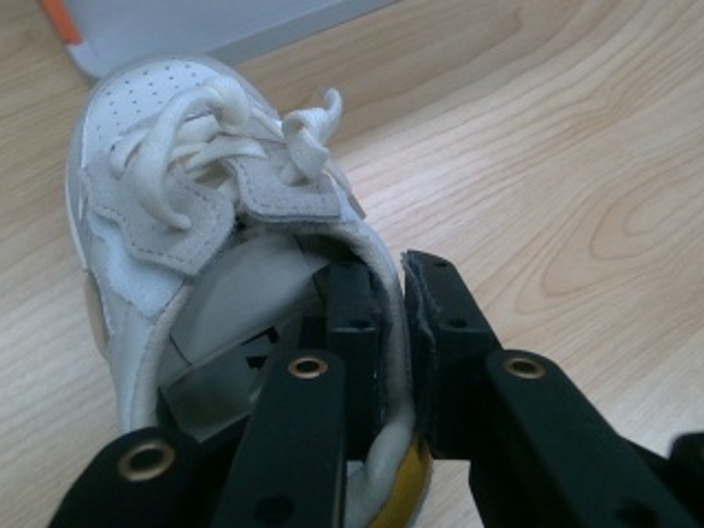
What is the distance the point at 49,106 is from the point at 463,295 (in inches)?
7.93

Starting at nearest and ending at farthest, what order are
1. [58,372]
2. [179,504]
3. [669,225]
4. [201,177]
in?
[179,504]
[201,177]
[58,372]
[669,225]

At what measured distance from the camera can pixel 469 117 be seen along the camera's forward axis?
225mm

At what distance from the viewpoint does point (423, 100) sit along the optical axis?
22.6 cm

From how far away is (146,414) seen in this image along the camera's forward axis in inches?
3.51

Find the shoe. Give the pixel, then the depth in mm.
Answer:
(161, 199), 88 mm

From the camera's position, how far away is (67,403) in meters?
0.153

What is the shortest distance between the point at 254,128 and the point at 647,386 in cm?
17.1

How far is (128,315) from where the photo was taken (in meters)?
0.091

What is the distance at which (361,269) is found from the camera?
10.2 centimetres

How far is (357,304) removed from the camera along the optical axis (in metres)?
0.087

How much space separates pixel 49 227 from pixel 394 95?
15.8 centimetres

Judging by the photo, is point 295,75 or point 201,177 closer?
point 201,177

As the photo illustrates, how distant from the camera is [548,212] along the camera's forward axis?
0.681 feet

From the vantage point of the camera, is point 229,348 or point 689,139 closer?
point 229,348

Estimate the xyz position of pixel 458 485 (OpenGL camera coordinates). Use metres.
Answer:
(0.036, -0.074, -0.160)

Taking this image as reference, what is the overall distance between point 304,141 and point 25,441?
0.135 metres

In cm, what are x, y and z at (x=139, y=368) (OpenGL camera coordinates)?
(-4.0, -2.0, -8.8)
